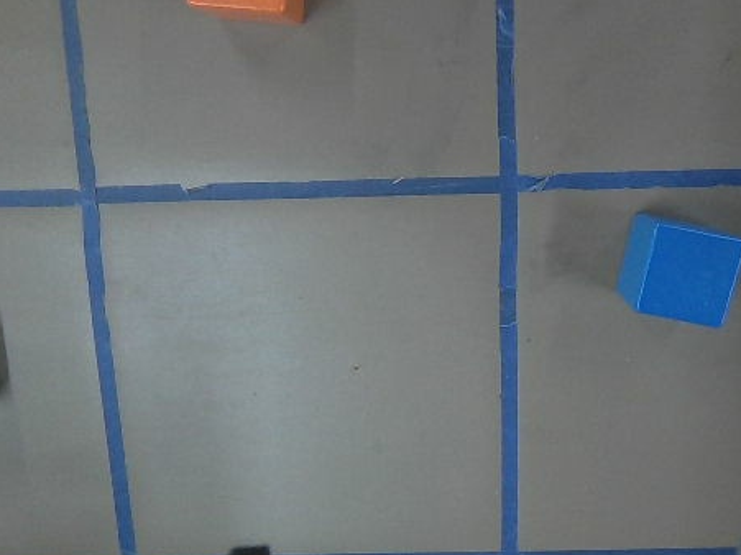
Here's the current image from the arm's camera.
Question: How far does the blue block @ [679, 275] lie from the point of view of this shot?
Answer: ~0.399 m

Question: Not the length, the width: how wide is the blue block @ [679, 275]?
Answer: ~0.060 m

